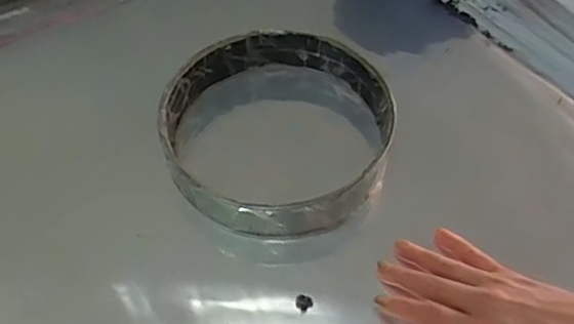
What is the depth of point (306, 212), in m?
0.462
